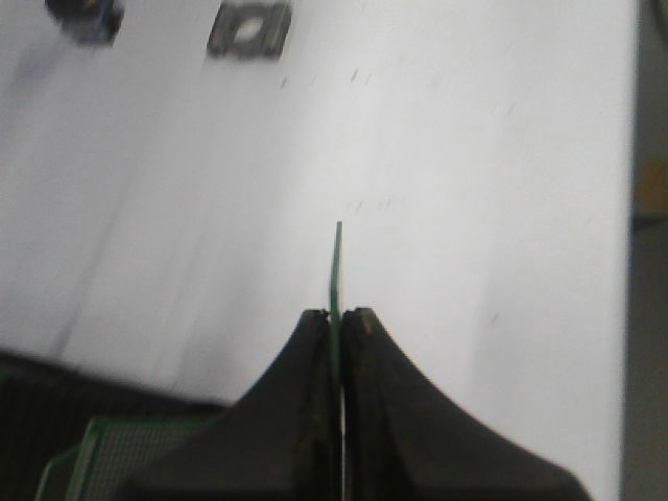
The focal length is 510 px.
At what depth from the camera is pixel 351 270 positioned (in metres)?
0.290

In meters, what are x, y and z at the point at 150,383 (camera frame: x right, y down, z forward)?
(-0.103, 0.087, 0.289)

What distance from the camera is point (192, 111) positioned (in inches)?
14.10

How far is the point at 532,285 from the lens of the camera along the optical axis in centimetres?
26.6

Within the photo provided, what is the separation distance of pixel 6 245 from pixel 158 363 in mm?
147

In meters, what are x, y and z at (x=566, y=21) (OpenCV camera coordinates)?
(0.143, -0.128, 0.320)

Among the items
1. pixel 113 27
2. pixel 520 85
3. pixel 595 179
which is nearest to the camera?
pixel 595 179

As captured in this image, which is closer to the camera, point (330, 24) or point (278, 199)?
point (278, 199)

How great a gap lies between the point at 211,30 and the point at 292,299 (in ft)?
0.705

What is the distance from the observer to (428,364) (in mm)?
262

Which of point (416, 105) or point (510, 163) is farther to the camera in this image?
point (416, 105)

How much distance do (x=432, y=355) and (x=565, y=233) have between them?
0.314ft

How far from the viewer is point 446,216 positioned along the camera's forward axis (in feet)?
0.953

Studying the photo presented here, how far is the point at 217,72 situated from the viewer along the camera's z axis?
36.6cm

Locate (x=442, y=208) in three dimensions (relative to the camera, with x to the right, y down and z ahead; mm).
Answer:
(61, -11, 293)

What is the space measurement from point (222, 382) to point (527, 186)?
7.88 inches

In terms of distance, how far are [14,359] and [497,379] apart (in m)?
0.279

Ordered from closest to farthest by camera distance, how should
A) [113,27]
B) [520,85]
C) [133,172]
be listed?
[520,85] → [133,172] → [113,27]

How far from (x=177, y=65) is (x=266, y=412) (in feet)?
1.151

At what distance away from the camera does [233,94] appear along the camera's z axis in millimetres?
356

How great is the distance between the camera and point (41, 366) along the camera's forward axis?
306 millimetres

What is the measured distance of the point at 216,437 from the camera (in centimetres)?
6.8
